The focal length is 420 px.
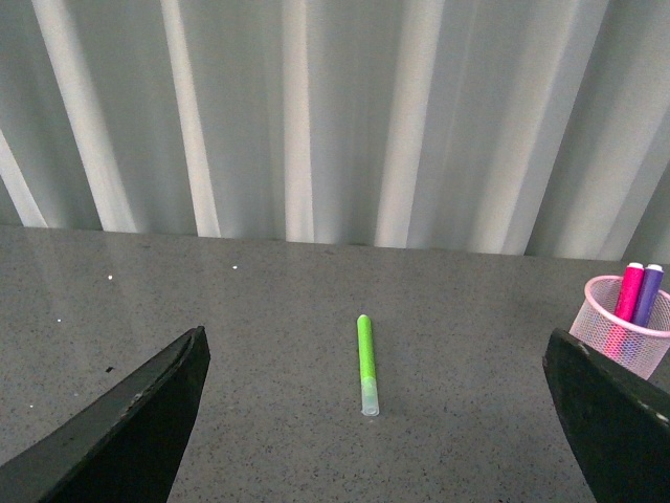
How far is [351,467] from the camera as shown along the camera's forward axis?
1.149 feet

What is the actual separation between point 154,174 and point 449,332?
1.649 ft

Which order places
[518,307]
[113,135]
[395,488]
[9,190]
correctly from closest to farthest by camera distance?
[395,488] < [518,307] < [113,135] < [9,190]

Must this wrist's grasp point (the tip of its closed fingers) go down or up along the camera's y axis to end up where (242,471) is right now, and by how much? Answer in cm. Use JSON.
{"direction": "down", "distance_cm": 15.5}

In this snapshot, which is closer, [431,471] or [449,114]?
[431,471]

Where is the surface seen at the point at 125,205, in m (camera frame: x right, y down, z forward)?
(-0.330, -0.082, 0.654)

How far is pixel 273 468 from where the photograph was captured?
347mm

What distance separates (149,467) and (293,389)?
35.9 centimetres

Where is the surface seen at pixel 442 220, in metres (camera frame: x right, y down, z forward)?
(0.177, -0.061, 0.687)

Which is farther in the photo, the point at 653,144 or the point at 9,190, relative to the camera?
the point at 9,190

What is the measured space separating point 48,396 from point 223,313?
0.193 meters

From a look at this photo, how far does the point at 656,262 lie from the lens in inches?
27.64

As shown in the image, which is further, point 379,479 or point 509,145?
point 509,145

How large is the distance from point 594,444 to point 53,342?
532mm

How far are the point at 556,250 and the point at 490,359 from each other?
33.2cm

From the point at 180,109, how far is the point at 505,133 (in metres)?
0.452

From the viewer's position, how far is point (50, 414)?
0.384 meters

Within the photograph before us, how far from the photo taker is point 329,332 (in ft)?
1.623

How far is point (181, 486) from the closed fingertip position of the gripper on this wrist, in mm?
309

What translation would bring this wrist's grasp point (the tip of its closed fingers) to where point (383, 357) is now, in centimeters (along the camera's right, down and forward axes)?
(4.5, 8.9, 36.1)

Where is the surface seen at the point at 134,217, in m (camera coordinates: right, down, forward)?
(-0.323, -0.065, 0.669)

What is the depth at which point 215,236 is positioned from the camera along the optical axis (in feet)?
2.232

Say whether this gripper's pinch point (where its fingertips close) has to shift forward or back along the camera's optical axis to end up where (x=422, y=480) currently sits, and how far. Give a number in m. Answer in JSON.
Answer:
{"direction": "forward", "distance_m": 0.241}

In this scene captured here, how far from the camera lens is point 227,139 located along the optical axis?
603 mm

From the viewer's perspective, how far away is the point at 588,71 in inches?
21.64

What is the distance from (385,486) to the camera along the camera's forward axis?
33.7 cm

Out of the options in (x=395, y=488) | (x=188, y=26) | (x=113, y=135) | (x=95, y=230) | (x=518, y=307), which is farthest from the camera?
(x=95, y=230)
